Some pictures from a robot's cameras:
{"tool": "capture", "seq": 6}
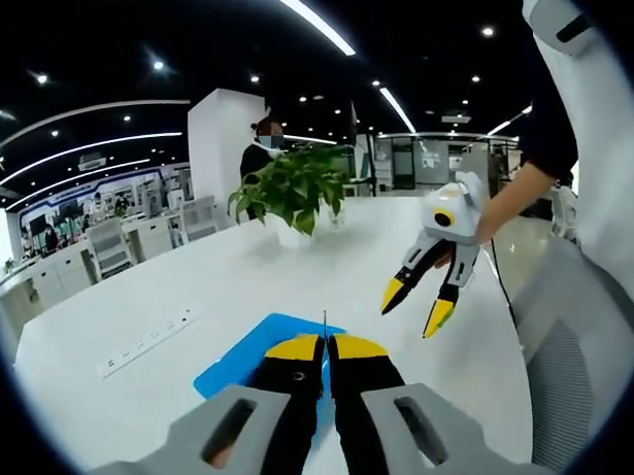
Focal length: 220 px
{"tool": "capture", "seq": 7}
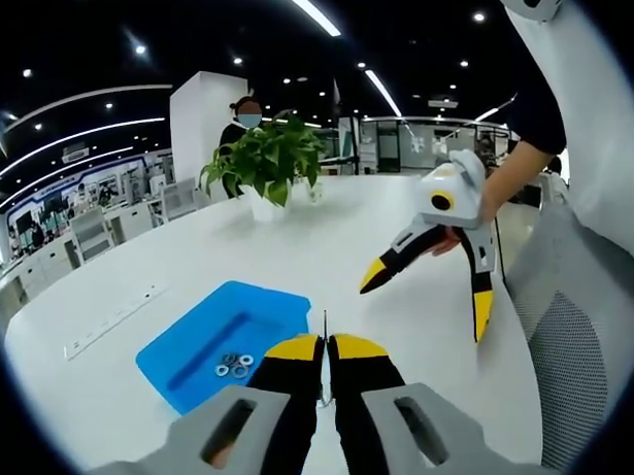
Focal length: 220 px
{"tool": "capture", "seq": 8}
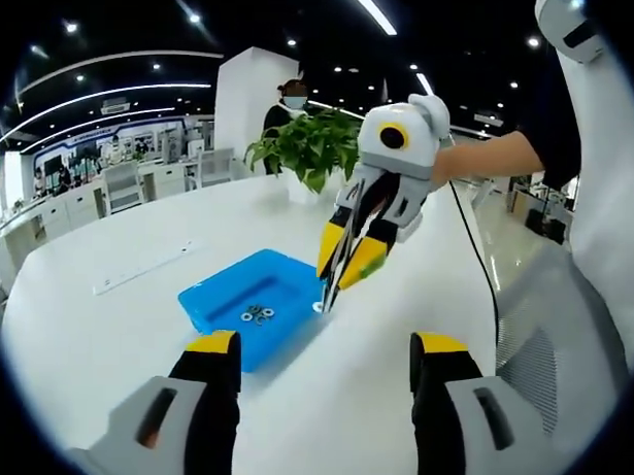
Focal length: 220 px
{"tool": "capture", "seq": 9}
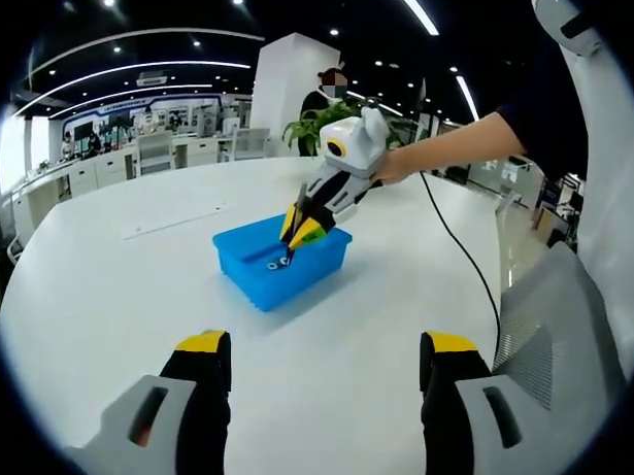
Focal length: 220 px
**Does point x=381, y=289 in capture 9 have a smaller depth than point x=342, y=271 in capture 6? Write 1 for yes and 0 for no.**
1

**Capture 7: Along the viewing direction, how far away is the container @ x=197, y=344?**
205 mm

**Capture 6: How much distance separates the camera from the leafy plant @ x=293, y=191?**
609 mm

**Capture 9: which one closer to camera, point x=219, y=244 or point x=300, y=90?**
point x=219, y=244

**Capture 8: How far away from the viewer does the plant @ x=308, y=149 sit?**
612 mm

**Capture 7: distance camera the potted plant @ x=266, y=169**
566 mm

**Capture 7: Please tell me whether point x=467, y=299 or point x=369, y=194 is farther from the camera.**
point x=369, y=194

